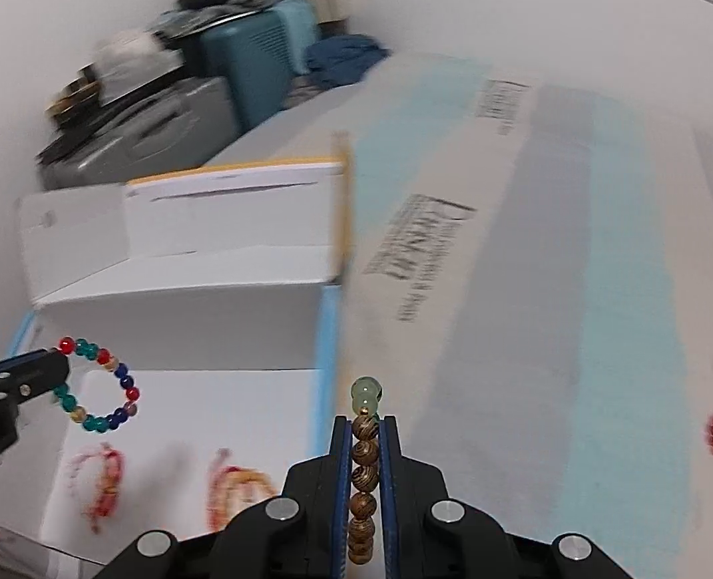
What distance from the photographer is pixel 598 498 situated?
28.4cm

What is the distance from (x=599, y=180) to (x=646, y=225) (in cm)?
14.3

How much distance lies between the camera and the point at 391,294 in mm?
481

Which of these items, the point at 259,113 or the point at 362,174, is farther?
the point at 259,113

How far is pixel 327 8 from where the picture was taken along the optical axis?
99.1 centimetres

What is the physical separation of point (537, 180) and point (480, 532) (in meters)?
0.709

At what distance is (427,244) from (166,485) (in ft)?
1.405

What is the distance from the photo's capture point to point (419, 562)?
0.200ft

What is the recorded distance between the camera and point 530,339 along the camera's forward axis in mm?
419

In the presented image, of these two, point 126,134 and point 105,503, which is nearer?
point 105,503

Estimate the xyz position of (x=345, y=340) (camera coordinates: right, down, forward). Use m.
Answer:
(-0.011, 0.054, 0.435)

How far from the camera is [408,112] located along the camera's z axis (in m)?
0.876

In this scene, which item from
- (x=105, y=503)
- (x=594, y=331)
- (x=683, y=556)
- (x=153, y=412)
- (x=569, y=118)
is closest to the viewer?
(x=683, y=556)

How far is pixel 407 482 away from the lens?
84mm

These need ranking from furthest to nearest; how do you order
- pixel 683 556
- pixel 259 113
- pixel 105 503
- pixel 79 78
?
pixel 259 113 → pixel 79 78 → pixel 105 503 → pixel 683 556

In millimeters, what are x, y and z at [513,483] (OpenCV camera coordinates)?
(136, 165, 307)

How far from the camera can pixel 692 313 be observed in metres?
0.423

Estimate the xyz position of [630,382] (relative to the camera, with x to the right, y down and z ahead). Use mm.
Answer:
(296, 94, 364)

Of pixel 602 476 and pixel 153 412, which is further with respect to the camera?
pixel 153 412

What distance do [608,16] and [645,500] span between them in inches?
44.13

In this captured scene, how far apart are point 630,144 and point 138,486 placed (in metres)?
1.074

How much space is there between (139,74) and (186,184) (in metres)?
0.436

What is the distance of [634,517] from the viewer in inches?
10.34
